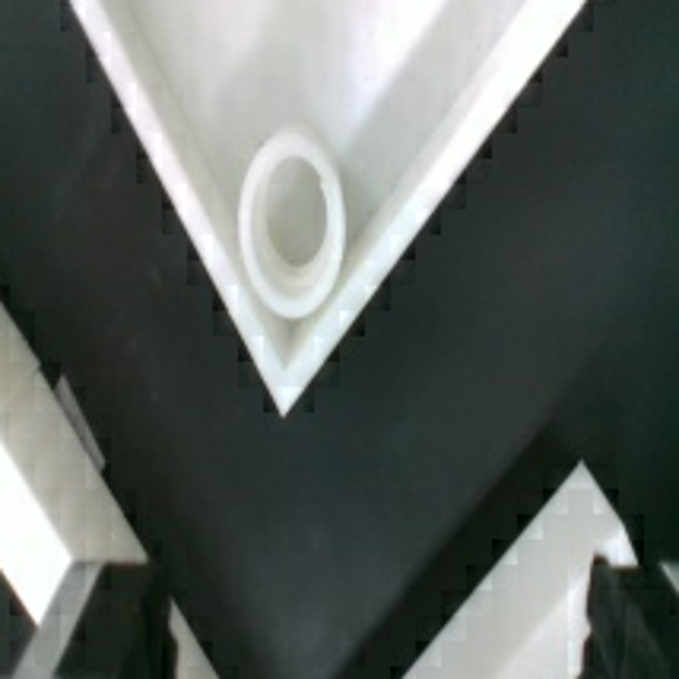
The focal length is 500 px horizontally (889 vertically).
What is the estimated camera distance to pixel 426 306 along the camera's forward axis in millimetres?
186

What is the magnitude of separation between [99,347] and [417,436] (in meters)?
0.120

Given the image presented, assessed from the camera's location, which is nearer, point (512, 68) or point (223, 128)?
point (512, 68)

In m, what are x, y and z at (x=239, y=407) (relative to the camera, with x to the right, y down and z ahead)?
(-0.038, 0.015, 0.190)

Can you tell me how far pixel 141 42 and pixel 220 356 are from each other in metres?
0.066

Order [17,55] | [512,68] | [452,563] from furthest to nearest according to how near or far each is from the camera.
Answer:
[452,563] > [17,55] > [512,68]

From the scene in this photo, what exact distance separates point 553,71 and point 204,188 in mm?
121

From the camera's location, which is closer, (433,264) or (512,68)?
(512,68)

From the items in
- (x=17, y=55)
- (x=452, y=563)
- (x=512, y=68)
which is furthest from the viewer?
(x=452, y=563)

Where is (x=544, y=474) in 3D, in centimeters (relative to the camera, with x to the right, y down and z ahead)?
(8.2, 3.0, 20.0)

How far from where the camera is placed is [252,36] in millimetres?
166

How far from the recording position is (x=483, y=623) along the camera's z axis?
0.190 m

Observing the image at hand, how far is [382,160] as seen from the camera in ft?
0.573

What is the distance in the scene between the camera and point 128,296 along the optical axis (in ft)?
0.596

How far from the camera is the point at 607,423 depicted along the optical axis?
198 mm

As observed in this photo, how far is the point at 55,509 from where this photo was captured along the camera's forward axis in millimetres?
165

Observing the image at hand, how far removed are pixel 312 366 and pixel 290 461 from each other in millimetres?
48

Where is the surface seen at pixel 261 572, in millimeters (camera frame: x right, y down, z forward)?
(-31, 53, 202)

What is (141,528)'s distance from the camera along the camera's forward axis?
0.197 meters

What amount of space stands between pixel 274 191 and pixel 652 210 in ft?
0.453

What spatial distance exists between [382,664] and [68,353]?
0.463 feet

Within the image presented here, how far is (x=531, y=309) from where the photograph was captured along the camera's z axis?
18.8 cm

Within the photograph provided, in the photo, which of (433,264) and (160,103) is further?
(433,264)
